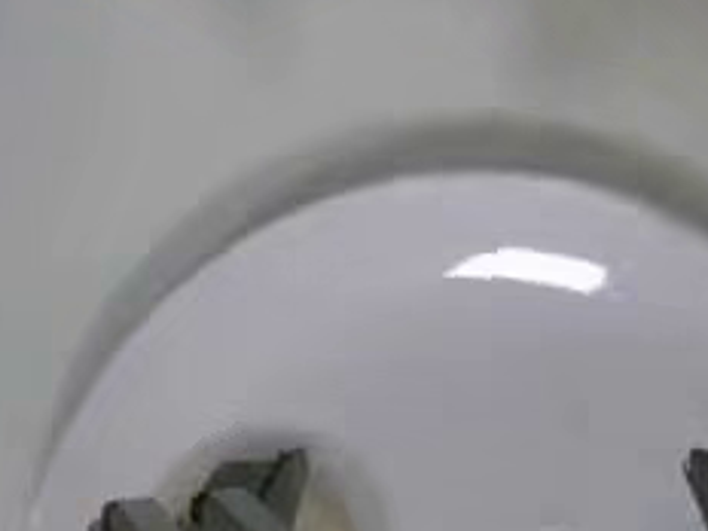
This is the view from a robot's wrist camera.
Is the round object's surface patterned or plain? It looks plain and glossy, with no visible pattern.
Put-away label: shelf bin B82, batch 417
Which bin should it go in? It should go in bin B82.
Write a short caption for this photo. A robot gripper hovers over a glossy, round white object on a pale surface.
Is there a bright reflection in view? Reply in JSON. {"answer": "yes"}
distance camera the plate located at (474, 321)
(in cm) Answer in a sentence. The plate located at (474, 321) has a depth from the camera of 36.7 cm.
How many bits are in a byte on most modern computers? Eight bits
